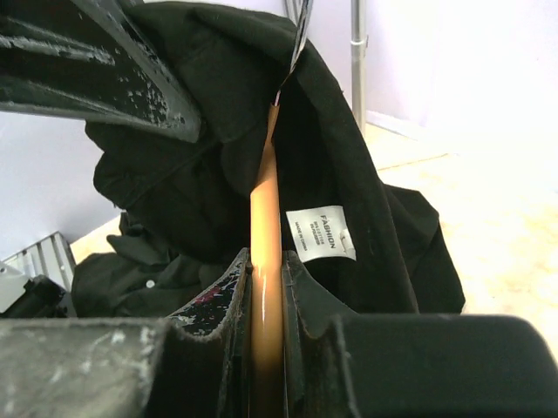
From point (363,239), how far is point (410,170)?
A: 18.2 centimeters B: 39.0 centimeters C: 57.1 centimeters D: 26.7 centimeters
C
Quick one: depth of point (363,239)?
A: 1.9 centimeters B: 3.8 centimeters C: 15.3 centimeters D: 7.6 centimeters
C
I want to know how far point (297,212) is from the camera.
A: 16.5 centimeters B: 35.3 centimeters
A
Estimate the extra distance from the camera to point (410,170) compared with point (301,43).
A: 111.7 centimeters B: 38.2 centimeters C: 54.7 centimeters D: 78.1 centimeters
C
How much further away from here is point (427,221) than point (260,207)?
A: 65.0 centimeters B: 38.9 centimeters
B
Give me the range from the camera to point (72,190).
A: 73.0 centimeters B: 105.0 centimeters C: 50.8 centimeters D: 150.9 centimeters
A
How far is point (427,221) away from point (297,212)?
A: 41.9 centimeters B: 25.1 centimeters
A
